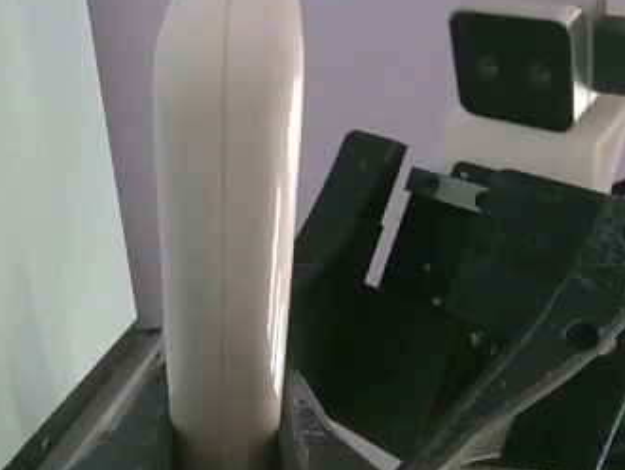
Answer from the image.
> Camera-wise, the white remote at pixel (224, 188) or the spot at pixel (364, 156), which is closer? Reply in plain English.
The white remote at pixel (224, 188) sits closer.
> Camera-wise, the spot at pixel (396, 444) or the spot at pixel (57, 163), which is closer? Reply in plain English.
The spot at pixel (396, 444) sits closer.
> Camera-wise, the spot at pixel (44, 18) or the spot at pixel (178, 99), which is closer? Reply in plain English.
The spot at pixel (178, 99) sits closer.
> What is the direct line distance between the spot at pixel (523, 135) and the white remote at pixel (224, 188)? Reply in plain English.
Around 18.7 centimeters.
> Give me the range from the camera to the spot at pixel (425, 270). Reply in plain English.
It's roughly 26.3 centimeters from the lens.
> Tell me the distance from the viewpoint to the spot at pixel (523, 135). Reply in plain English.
Somewhere near 25.5 centimeters.
